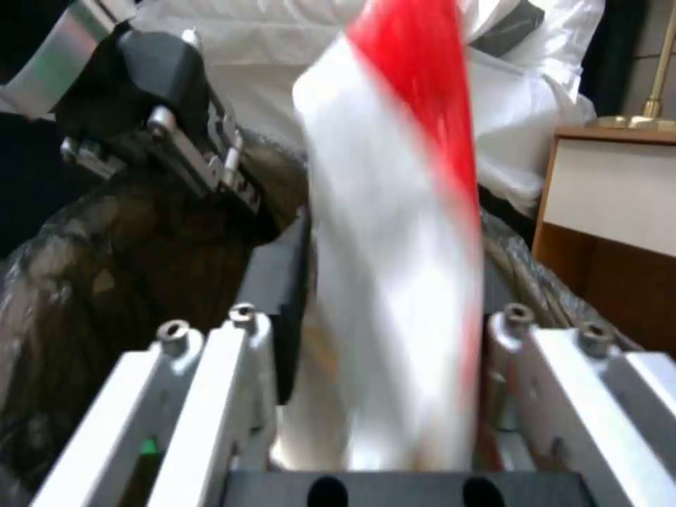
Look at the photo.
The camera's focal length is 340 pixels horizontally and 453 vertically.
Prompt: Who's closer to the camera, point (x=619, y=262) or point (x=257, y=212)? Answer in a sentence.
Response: Of point (x=619, y=262) and point (x=257, y=212), nearest the camera position is point (x=257, y=212).

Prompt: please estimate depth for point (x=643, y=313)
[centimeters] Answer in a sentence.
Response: The distance between the lens and point (x=643, y=313) is 84.6cm.

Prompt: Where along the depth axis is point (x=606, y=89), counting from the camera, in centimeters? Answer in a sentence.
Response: The estimated depth of point (x=606, y=89) from the camera is 90.3cm.

